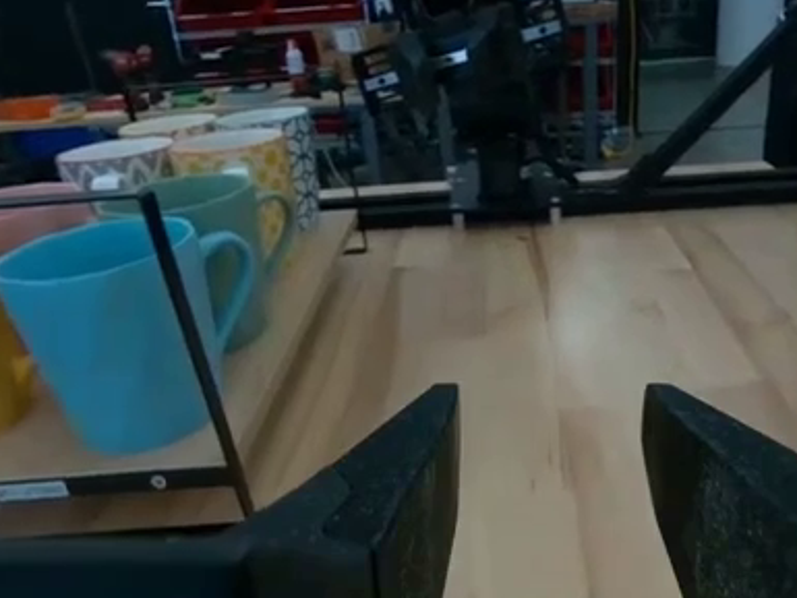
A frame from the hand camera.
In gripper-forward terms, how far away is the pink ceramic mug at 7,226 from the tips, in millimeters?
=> 275 mm.
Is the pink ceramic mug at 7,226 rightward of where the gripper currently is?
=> No.
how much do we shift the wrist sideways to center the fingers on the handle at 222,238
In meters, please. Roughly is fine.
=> 0.16 m to the left.
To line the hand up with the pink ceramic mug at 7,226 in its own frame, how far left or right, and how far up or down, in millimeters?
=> 294 mm to the left / 32 mm down.
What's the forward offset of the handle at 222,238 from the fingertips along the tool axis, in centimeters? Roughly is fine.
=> 26 cm.
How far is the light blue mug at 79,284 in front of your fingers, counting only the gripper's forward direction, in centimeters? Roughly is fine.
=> 17 cm.
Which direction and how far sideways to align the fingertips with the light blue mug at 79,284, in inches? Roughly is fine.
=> 8 in to the left.
